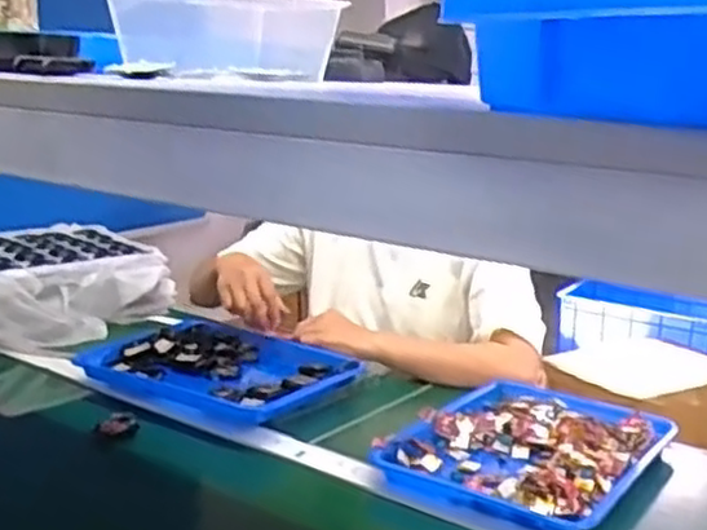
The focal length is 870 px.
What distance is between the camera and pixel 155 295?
4.527ft

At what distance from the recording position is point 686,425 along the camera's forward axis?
231.4 cm

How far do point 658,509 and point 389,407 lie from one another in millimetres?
348

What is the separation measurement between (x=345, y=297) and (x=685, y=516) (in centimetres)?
60.4

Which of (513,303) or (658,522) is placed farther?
(513,303)

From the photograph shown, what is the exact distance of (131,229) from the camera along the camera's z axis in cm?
203.1

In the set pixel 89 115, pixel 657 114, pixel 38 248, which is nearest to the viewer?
pixel 657 114

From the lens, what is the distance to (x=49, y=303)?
1.259 meters

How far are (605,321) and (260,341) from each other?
177.0cm

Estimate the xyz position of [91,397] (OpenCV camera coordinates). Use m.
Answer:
(-0.399, 0.202, 1.342)

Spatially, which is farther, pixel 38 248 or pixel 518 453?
pixel 38 248

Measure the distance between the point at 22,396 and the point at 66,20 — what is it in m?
0.556

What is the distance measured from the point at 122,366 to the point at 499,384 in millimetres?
482

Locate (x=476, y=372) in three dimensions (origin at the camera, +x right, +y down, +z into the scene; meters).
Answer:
(0.164, 0.144, 1.166)

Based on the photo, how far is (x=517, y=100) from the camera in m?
0.308

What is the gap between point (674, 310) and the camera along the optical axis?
2807mm

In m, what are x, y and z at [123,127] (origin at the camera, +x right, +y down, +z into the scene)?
(-0.112, -0.067, 0.427)

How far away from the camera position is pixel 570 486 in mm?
833

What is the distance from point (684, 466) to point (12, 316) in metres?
0.903

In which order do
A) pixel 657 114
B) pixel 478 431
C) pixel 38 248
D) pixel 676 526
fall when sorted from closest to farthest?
1. pixel 657 114
2. pixel 676 526
3. pixel 478 431
4. pixel 38 248

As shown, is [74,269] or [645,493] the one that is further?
[74,269]

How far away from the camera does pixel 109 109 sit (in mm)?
434

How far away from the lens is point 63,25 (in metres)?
1.030
